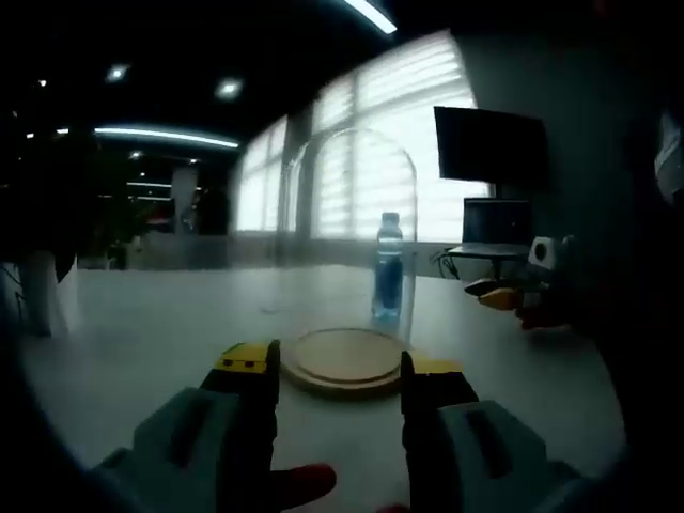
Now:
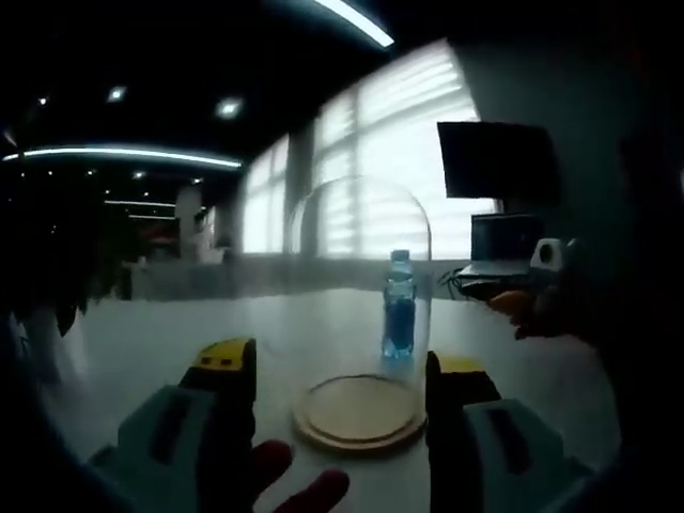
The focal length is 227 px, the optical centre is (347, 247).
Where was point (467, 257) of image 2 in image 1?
[458, 239]
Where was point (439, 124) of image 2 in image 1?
[436, 108]
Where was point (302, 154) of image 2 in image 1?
[300, 134]
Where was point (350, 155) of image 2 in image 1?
[347, 137]
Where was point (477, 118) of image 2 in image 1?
[474, 105]
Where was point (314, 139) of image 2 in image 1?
[313, 120]
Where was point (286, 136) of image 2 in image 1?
[285, 118]
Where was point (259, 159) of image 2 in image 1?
[256, 141]
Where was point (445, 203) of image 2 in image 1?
[438, 186]
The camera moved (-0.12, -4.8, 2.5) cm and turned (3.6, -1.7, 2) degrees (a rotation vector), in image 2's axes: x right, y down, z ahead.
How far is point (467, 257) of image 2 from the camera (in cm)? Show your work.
Match in image 1: (458, 239)
Lens distortion: too large to triangulate
Estimated depth ≈ 126.8 cm
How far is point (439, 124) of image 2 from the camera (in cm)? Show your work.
Match in image 1: (436, 108)
Lens distortion: too large to triangulate
Estimated depth ≈ 87.4 cm
